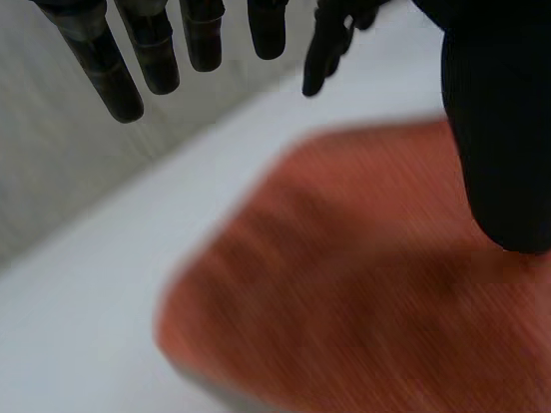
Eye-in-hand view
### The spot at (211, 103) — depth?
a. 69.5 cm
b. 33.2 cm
a

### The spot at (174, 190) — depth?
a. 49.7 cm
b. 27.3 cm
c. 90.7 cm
a

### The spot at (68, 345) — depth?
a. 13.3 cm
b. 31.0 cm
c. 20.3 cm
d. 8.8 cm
b

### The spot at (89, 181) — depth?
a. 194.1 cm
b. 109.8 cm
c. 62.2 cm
c

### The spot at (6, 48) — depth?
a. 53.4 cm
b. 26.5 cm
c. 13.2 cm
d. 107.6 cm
a

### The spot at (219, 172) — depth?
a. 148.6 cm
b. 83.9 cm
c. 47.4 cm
c

